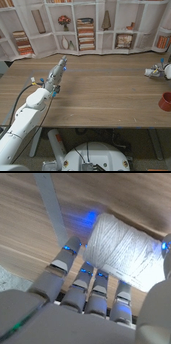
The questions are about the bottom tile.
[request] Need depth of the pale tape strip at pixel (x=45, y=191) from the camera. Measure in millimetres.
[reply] 187 millimetres.
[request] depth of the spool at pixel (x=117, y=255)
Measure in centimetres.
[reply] 13.9 centimetres.
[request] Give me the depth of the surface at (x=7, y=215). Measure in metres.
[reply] 0.262 metres.
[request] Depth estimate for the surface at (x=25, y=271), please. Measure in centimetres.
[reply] 45.9 centimetres.
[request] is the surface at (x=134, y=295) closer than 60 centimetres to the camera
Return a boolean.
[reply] True
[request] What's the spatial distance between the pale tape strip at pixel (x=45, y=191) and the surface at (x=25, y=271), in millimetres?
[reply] 308 millimetres.
